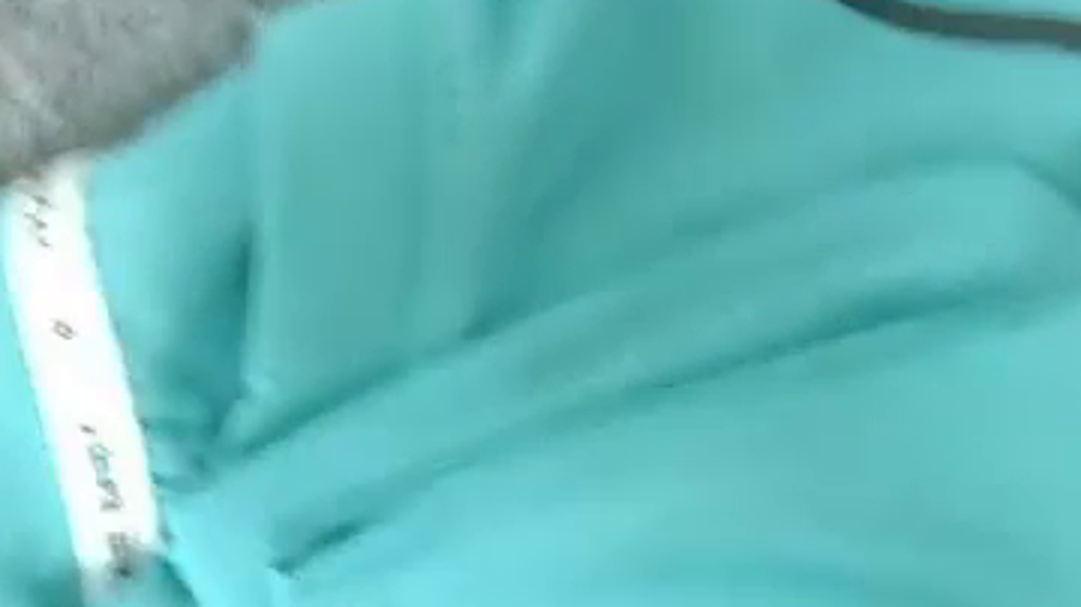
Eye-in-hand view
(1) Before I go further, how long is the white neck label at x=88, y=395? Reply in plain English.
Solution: The estimated length of the white neck label at x=88, y=395 is 5.1 centimetres.
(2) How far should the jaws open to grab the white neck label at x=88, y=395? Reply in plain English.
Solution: The white neck label at x=88, y=395 has a width of 1.2 centimetres.
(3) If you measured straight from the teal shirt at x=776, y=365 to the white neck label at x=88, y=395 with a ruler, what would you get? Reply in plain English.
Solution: A string stretched from the teal shirt at x=776, y=365 to the white neck label at x=88, y=395 would measure 8.3 centimetres.
